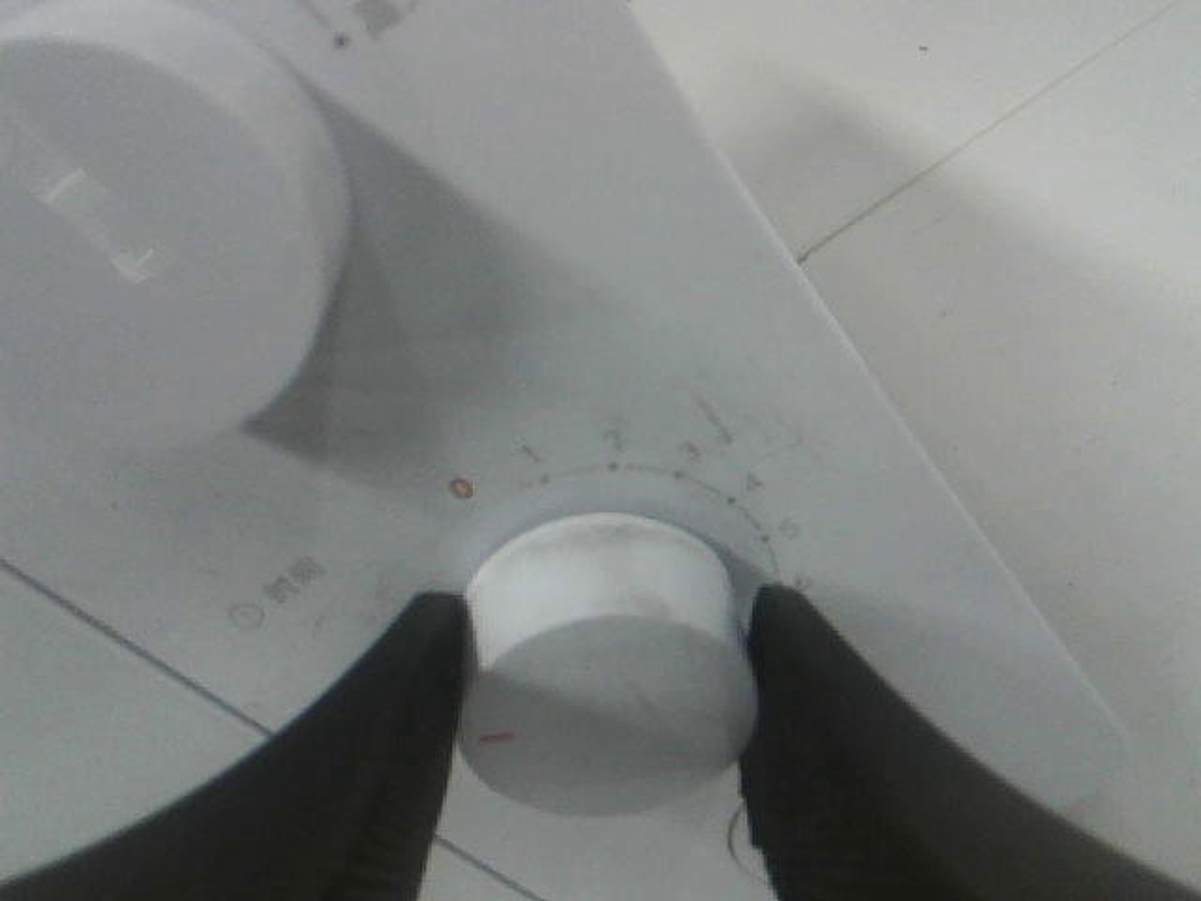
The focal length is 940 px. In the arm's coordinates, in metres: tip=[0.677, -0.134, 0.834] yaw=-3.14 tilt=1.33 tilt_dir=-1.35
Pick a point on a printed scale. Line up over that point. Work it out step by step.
Printed scale: at (620, 453)
Going straight down, the gripper lands at: (602, 659)
Gap right in the image ≈ 0.019 m
Gap up in the image ≈ 0.010 m
Image right, in the arm's axes = (cos(yaw), sin(yaw)) = (cos(-3.14), sin(-3.14)) = (-1.000, -0.002)
Image up, in the arm's axes = (-sin(yaw), cos(yaw)) = (0.002, -1.000)
Move = gap right × image right + gap up × image up = 0.019 × (-1.000, -0.002) + 0.010 × (0.002, -1.000) = (-0.019, -0.010) m
Goal = tip + move = (0.677, -0.134) + (-0.019, -0.010) = (0.658, -0.144) m
Length of the move = √((-0.019)² + (-0.010)²) = 0.021 m
Lined up before the move (within 0.02 m)? 0.021 ≥ 0.02, so no
